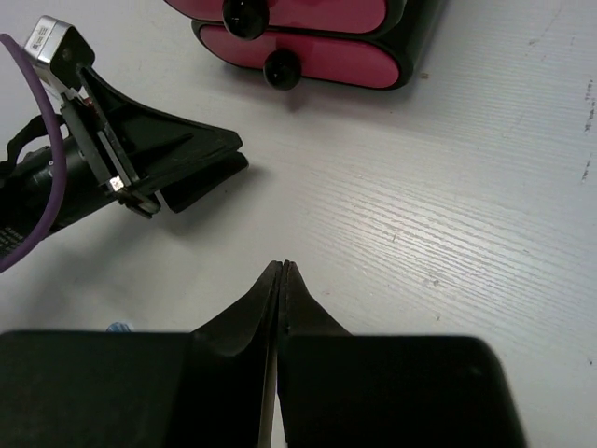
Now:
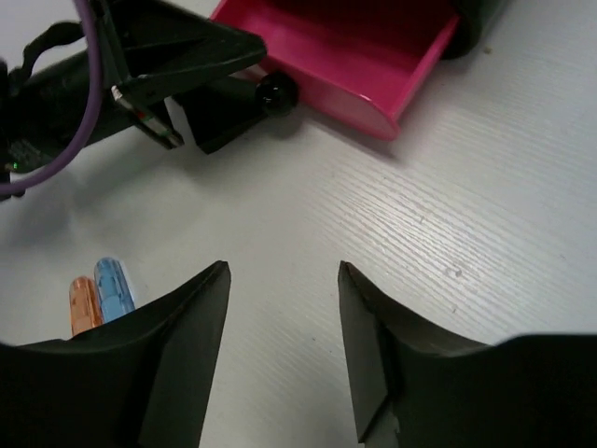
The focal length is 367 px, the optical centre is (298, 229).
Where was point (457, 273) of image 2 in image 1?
[434, 283]
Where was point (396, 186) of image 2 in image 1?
[366, 211]
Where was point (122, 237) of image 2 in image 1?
[126, 301]
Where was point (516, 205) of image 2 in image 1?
[476, 211]
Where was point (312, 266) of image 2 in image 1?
hidden
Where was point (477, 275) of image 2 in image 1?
[452, 282]
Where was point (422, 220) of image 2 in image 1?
[394, 239]
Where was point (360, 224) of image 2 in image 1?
[339, 252]
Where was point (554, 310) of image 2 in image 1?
[528, 302]
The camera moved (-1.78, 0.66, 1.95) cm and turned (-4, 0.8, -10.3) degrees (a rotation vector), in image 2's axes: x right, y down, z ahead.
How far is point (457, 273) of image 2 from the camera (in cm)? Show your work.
Same point in image 1: (434, 283)
Lens distortion: small
Without the rotation = (434, 283) rotated by (4, -0.8, 10.3) degrees = (418, 280)
Disparity in x = 418 - 457 = -39 px
Pixels from centre = 418 - 298 = 120 px
Depth = (focal length * move right - pixels from centre * move ahead) / disparity = (367 * (-1.78) - 120 * 1.95) / (-39) = (-653.26 - 234) / (-39) = -887.26 / (-39) = 22.8 cm
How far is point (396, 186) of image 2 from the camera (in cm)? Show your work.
Same point in image 1: (366, 211)
Lens distortion: small
Without the rotation = (366, 211) rotated by (4, -0.8, 10.3) degrees = (365, 197)
Disparity in x = 365 - 396 = -31 px
Pixels from centre = 365 - 298 = 67 px
Depth = (focal length * move right - pixels from centre * move ahead) / disparity = (367 * (-1.78) - 67 * 1.95) / (-31) = (-653.26 - 130.65) / (-31) = -783.91 / (-31) = 25.3 cm
